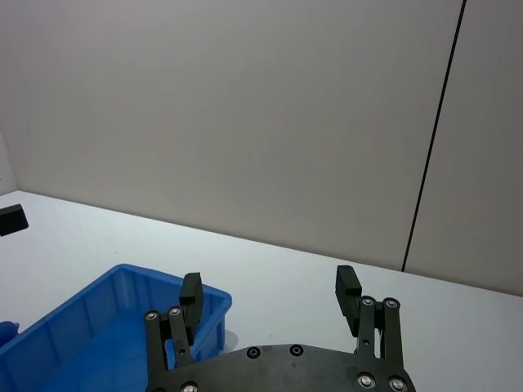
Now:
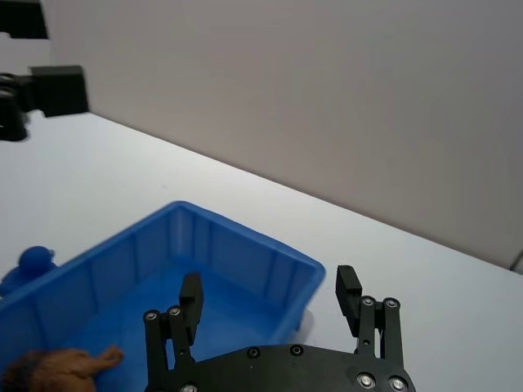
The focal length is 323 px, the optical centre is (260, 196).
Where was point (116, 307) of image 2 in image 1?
[75, 359]
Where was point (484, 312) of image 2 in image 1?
hidden
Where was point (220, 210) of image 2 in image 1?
[163, 265]
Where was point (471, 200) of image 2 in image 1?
[358, 223]
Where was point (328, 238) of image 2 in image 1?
[254, 273]
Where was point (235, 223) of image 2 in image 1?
[165, 275]
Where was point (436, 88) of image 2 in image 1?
[311, 145]
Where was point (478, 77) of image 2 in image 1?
[336, 134]
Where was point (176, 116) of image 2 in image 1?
[121, 189]
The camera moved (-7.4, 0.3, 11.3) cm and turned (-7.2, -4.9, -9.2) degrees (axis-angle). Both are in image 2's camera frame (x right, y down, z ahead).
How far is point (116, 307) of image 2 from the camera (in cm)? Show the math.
Match in image 1: (75, 359)
Lens distortion: small
With the camera's turn undone = (75, 359) rotated by (7.2, 4.9, 9.2) degrees = (99, 279)
Shift in y = 279 - 307 = -28 px
Pixels from centre = 279 - 196 = 83 px
Depth = (focal length * move down - pixels from centre * move ahead) / shift = (323 * 0.3 - 83 * 11.3) / (-28) = (96.9 - 937.9) / (-28) = -841 / (-28) = 30.0 cm
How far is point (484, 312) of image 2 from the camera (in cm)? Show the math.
Match in image 1: hidden, so can't triangulate
Depth: about 36.8 cm
